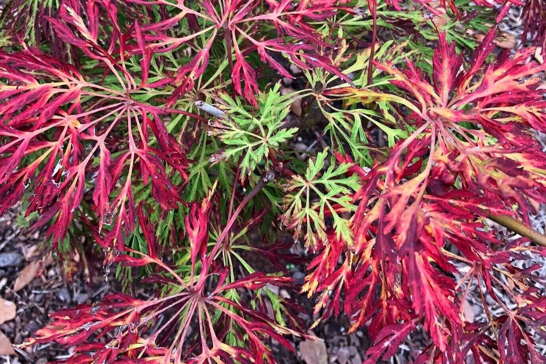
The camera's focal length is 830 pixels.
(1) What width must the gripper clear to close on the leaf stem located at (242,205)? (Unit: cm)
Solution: About 0.3 cm.
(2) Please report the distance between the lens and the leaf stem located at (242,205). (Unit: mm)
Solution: I'd say 405 mm.
